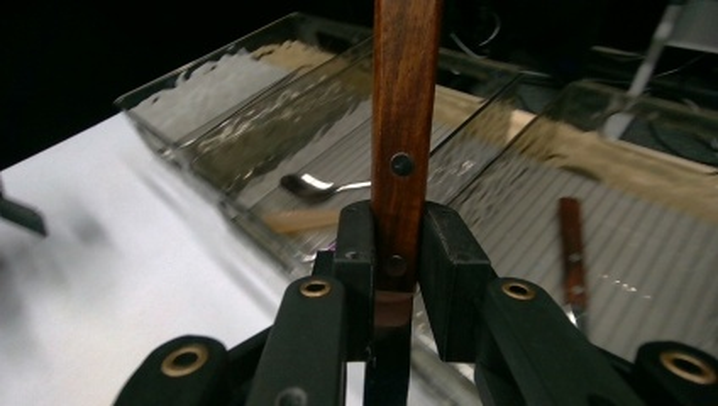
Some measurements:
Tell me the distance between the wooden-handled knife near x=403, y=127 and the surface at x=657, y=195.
About 32.1 centimeters

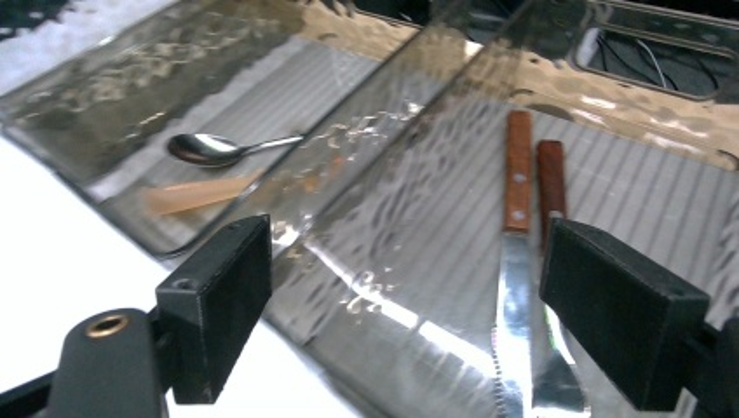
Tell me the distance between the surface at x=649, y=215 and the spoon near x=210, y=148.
About 27.9 centimeters

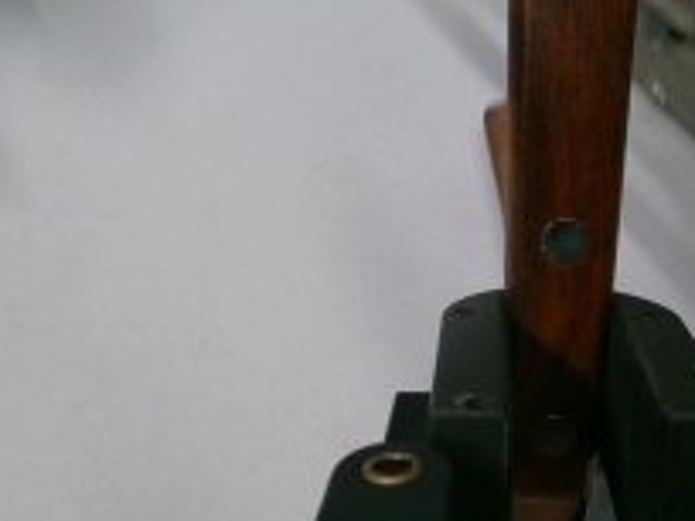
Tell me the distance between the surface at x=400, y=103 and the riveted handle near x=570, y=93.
About 14.0 centimeters

